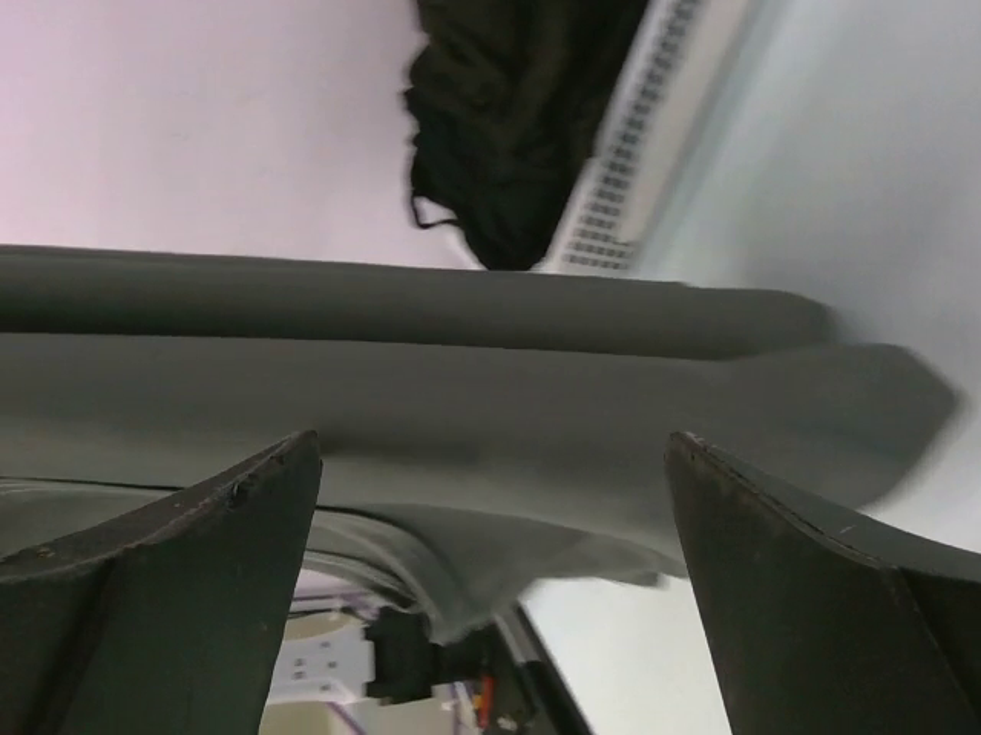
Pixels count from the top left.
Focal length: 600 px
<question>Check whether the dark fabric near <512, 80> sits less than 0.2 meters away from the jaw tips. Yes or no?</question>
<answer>No</answer>
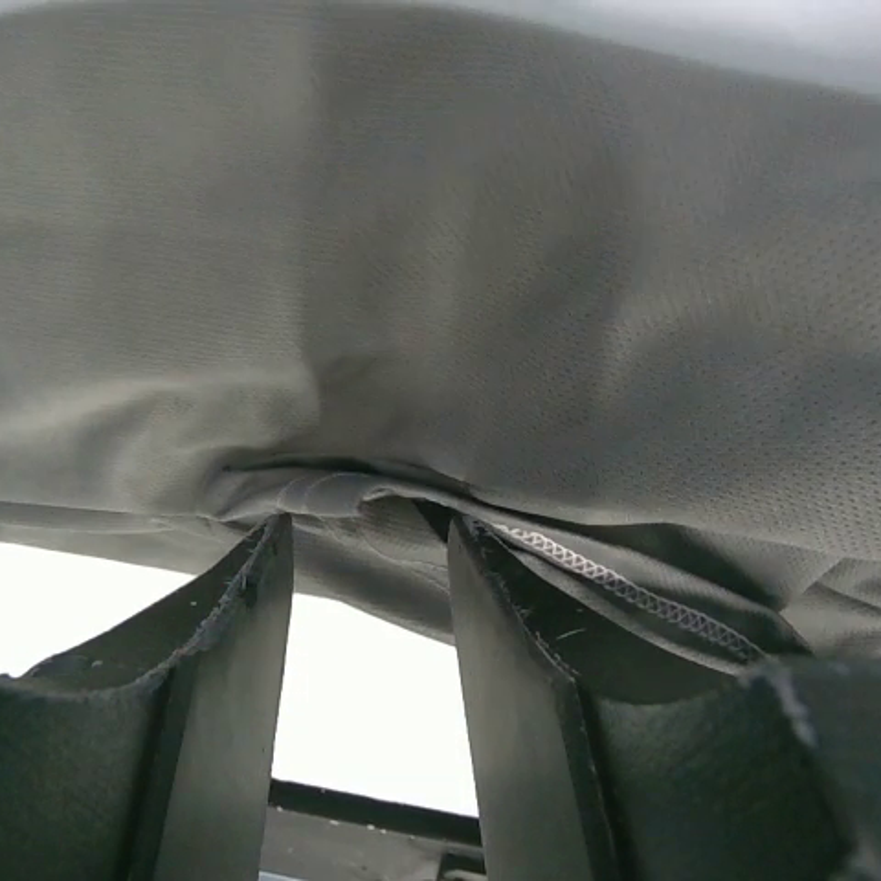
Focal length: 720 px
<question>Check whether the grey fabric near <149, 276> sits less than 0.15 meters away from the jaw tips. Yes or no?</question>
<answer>Yes</answer>
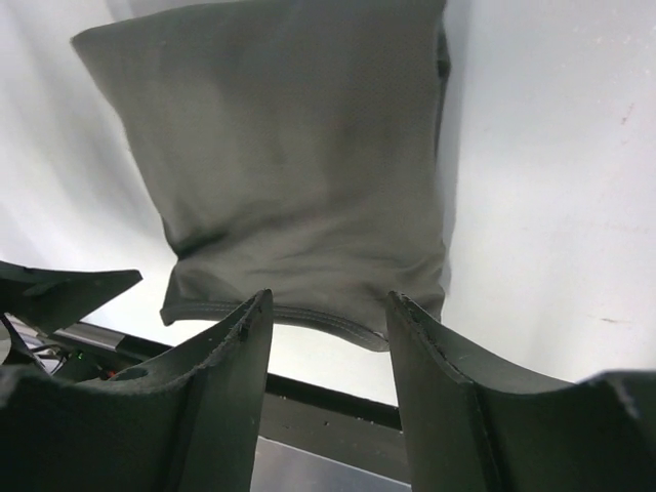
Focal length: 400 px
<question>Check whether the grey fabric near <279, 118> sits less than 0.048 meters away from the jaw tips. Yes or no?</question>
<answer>No</answer>
